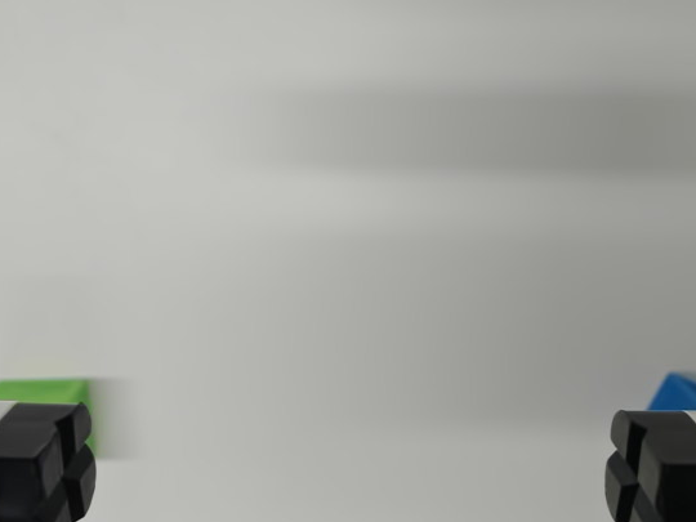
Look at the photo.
Q: Depth estimate for the spot at (304, 10), please. Tell me briefly.
A: That's 345 mm.
Q: For this image, determine the depth of the spot at (610, 248). Tell me briefly.
A: I'd estimate 376 mm.
Q: How far do you reckon the spot at (681, 276) is from the spot at (476, 251)? Tell me briefly.
A: Looks like 121 mm.
Q: Give me the depth of the spot at (681, 276). Tell me briefly.
A: Depth: 380 mm.
Q: Find the real distance, not the image one, between the spot at (610, 248) and the spot at (346, 249). Tell me briefly.
A: Just about 153 mm.
Q: Give me the range from the camera to the spot at (585, 438). Tell me briefly.
A: About 409 mm from the camera.
